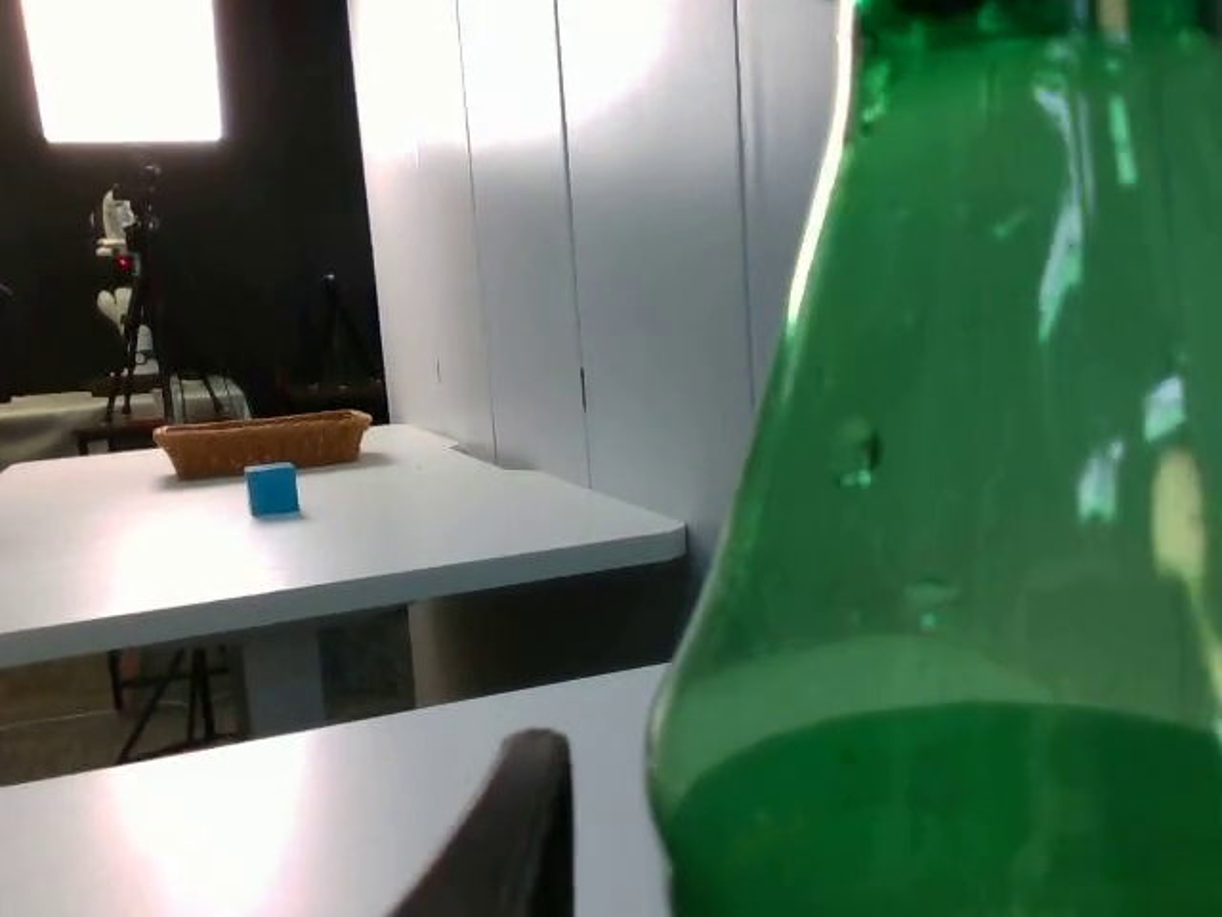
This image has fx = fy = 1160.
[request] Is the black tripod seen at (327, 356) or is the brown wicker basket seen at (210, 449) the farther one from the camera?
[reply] black tripod
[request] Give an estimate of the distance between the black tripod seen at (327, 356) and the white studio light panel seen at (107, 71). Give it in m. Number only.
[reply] 1.997
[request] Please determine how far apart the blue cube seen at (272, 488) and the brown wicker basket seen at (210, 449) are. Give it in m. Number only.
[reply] 0.449
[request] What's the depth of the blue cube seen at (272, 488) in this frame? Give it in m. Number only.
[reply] 1.343
